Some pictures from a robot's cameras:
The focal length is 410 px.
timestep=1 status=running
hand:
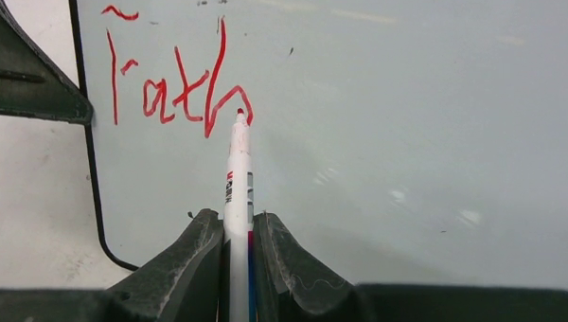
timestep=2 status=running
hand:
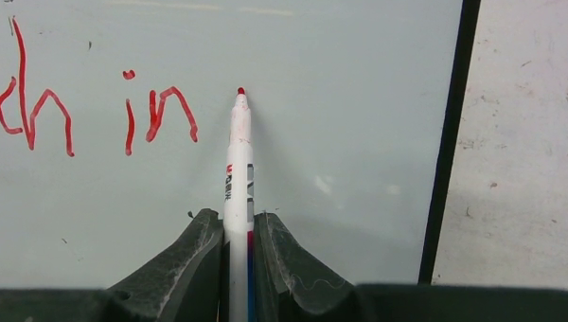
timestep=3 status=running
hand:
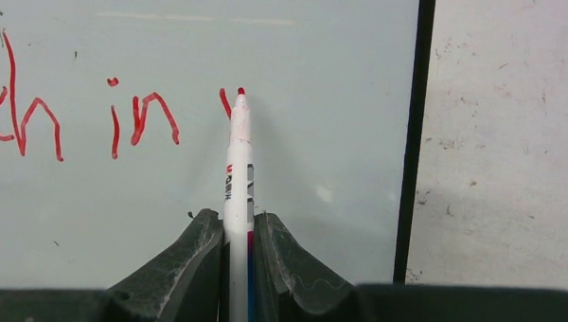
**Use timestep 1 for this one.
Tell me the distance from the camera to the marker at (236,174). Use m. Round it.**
0.15

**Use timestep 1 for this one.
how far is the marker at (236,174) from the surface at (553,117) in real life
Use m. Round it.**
0.13

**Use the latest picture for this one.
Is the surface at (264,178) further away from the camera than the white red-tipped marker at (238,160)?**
Yes

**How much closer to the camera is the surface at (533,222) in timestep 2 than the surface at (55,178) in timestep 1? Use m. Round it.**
0.08

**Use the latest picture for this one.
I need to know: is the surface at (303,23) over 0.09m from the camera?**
Yes

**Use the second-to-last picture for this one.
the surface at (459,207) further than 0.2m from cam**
Yes

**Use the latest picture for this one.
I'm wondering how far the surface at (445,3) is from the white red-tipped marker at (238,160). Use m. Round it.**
0.33

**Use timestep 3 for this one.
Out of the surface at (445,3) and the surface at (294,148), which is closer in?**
surface at (294,148)

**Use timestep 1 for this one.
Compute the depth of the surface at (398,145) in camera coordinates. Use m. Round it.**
0.20

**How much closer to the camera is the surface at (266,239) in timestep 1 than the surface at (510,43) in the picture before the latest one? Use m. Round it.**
0.25

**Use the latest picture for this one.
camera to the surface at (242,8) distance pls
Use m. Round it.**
0.17

